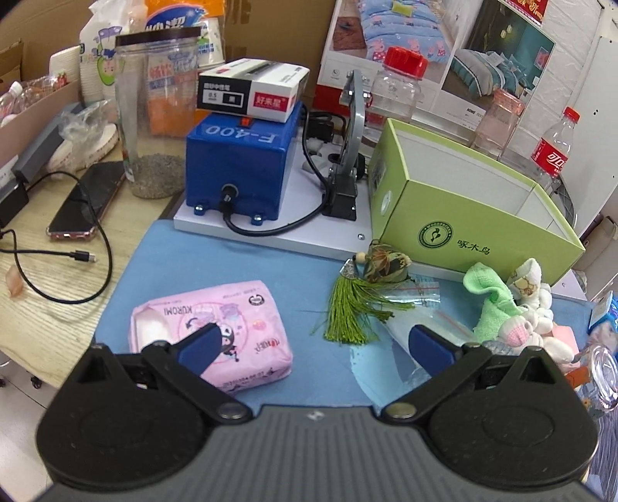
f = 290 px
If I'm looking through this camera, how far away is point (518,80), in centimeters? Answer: Somewhere near 36.0 centimeters.
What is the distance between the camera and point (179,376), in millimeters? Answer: Looks like 71 millimeters.
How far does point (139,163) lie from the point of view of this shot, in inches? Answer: Point (139,163) sits about 10.4 inches away.
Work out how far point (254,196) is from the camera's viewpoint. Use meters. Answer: 0.264 meters or so.
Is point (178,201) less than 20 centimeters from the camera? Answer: No.
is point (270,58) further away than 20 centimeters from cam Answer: Yes.
